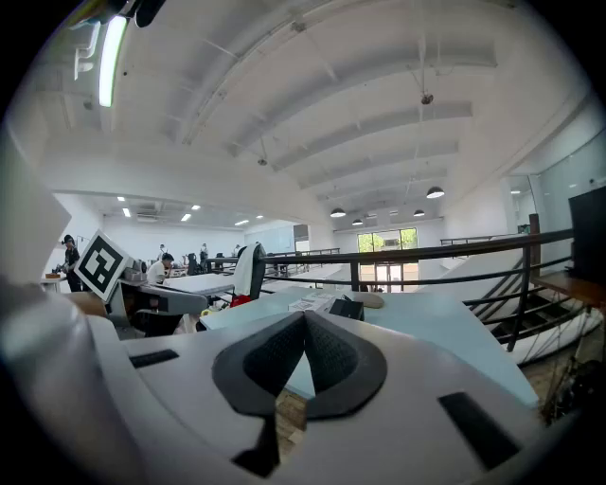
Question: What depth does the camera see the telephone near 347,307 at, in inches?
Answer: Around 21.0in.

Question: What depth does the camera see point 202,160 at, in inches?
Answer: Around 110.3in.

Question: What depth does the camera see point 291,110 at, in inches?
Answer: Around 85.4in.

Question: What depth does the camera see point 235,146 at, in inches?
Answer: Around 117.1in.

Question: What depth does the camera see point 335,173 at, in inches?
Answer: Around 183.9in.

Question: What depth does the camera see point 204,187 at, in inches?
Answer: Around 116.6in.

